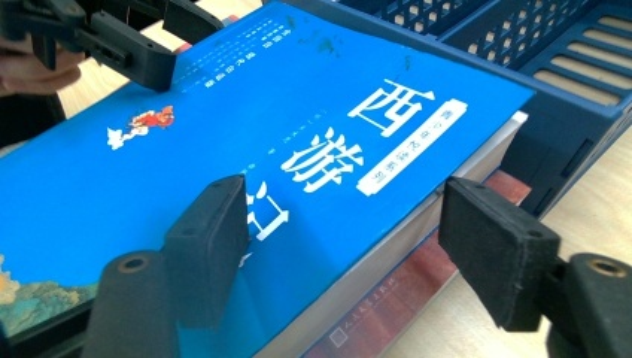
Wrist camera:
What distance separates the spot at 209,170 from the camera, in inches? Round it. ~5 in
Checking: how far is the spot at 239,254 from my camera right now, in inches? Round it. ~3 in
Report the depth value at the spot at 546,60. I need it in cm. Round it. ~26 cm
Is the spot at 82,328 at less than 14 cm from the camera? yes
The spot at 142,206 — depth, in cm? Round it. ~13 cm
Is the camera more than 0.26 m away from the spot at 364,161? no
